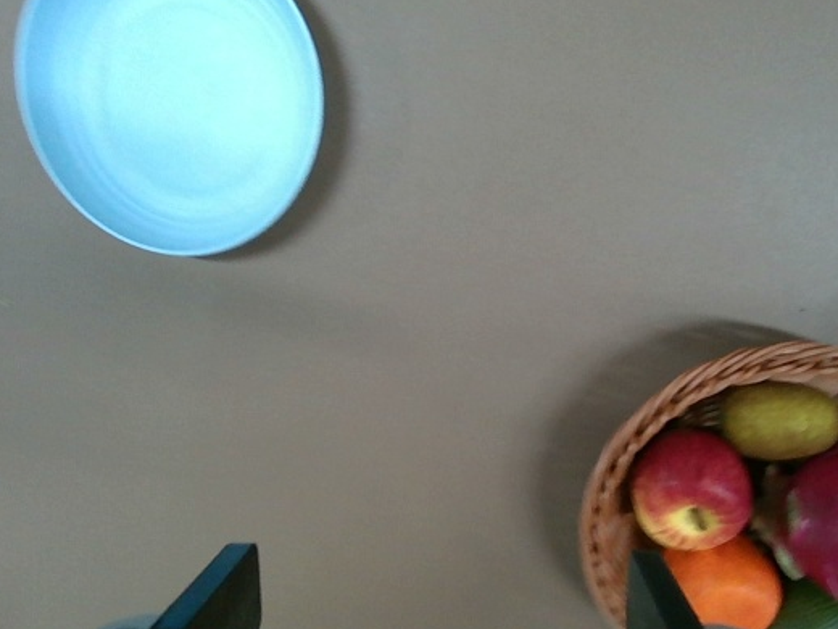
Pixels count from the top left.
The width of the apple near (690, 491) is 7.1 cm.
The blue plate near (170, 100) has a depth from the camera of 40.5 cm.
The segment joining the apple near (690, 491) and the blue plate near (170, 100) has a length of 40.9 cm.
The distance from the camera to the apple near (690, 491) comes out to 36.1 cm.
